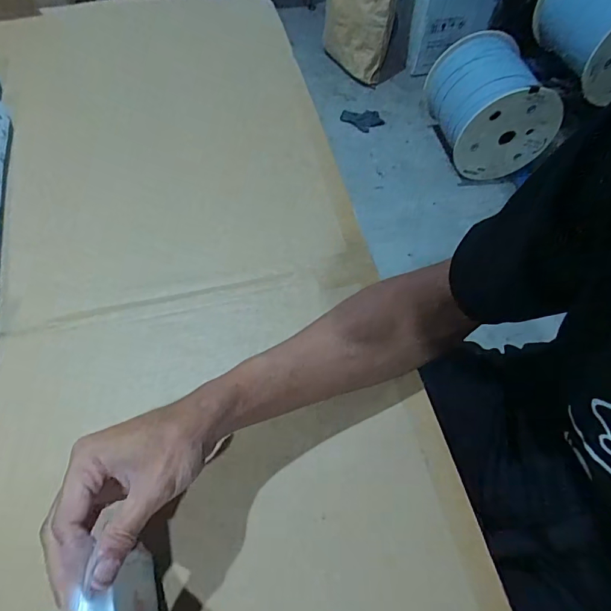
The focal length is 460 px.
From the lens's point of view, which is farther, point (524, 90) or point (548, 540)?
point (524, 90)

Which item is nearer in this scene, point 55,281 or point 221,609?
point 221,609

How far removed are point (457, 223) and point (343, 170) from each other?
1.398 feet

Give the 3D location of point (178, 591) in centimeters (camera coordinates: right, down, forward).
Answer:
(-9.7, 21.9, 35.2)

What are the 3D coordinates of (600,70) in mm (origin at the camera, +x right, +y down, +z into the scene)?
(843, -671, 1314)

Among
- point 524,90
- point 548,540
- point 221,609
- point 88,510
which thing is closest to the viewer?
point 88,510

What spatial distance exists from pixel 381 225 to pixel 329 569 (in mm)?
1222

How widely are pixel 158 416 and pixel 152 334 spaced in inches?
6.46

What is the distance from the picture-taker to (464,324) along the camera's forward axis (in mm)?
414

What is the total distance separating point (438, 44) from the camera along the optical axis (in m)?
1.794

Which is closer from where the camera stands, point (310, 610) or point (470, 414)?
point (310, 610)

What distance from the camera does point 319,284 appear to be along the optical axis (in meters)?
0.501

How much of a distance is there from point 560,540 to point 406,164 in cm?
141.9

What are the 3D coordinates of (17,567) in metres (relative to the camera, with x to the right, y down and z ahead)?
(-0.225, 0.204, 0.359)

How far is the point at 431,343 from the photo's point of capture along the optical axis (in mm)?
414

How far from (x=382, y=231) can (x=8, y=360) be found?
1.181 m

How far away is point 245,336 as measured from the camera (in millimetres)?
477

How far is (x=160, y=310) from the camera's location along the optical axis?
1.589ft

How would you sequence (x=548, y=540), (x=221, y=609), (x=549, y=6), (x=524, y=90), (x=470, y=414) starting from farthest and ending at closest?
(x=549, y=6), (x=524, y=90), (x=470, y=414), (x=548, y=540), (x=221, y=609)

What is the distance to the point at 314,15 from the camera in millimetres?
2127

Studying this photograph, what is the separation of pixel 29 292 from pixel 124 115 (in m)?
0.347

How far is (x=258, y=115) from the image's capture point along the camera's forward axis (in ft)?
2.167

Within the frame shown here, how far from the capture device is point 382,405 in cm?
43.1
